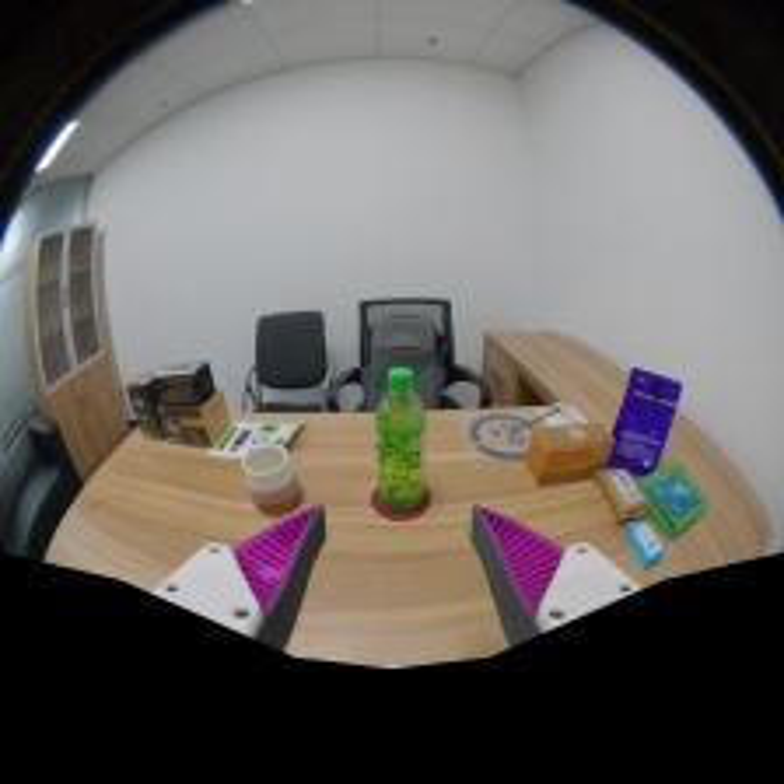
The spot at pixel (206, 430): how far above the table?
4.6 centimeters
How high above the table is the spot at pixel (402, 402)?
16.8 centimeters
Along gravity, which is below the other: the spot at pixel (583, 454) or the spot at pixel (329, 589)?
the spot at pixel (329, 589)
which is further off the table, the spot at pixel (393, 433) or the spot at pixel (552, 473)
the spot at pixel (393, 433)
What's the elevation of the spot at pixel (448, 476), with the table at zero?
0.0 centimeters
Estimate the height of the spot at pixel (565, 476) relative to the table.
1.6 centimeters
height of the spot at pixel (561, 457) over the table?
5.8 centimeters
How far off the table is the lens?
33.7 centimeters
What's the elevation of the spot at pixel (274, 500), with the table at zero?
3.2 centimeters
